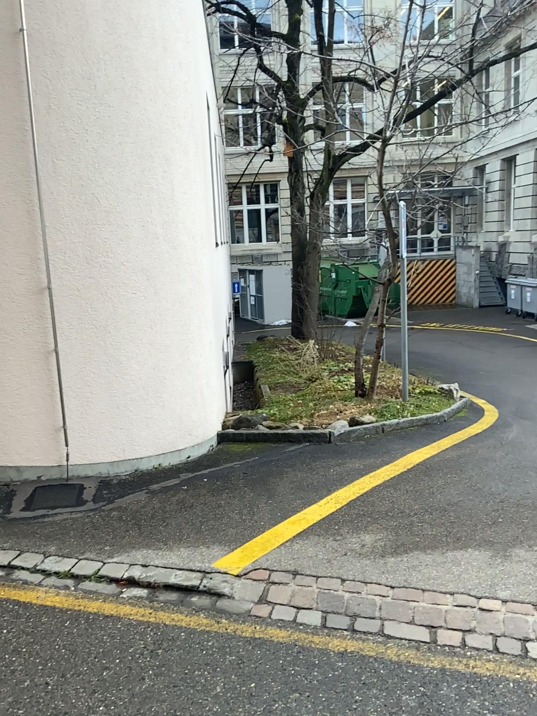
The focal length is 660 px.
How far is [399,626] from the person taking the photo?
2709 millimetres

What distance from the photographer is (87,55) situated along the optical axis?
13.4ft

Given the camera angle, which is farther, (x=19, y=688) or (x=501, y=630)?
(x=501, y=630)

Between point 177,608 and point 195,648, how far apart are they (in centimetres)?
32

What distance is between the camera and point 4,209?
4.01m

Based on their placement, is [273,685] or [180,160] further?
[180,160]

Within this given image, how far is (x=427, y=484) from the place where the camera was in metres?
4.36

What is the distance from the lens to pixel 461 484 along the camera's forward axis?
4.37 m

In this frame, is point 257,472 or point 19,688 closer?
point 19,688

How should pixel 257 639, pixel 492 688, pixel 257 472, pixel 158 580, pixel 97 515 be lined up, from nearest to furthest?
1. pixel 492 688
2. pixel 257 639
3. pixel 158 580
4. pixel 97 515
5. pixel 257 472

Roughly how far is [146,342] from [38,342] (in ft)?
2.45

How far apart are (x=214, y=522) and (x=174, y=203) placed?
7.57 feet

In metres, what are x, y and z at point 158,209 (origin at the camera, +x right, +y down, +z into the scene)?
(-0.77, -1.04, 4.61)

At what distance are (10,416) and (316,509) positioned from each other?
205 cm

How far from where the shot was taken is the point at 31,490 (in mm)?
4187

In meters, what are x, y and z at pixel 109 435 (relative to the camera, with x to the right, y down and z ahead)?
(-1.10, 0.53, 4.50)

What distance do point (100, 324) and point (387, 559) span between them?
2.37 meters

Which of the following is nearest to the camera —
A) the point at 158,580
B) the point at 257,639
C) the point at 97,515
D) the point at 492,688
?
the point at 492,688

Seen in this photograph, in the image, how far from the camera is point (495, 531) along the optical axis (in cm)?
360

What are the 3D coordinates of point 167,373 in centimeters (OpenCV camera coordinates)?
(-73, 11, 478)

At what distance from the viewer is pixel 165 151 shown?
4.59m

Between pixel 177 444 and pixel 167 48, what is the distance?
280cm

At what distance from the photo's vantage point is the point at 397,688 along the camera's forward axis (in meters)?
2.33
